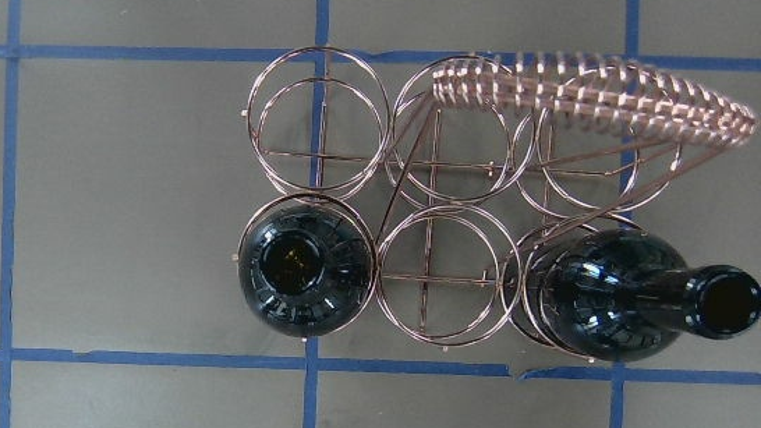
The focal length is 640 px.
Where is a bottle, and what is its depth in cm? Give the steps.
Position in the image: (611, 293)
Edges: (642, 232), (642, 357)
Size in the image = 357 - 232 = 125 px
True size ≈ 6.5 cm
Depth = focal length · true size / size in the image = 640 · 6.5 / 125 = 33.3 cm
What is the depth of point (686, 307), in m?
0.253
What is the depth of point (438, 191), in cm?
49.9
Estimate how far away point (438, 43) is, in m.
0.494
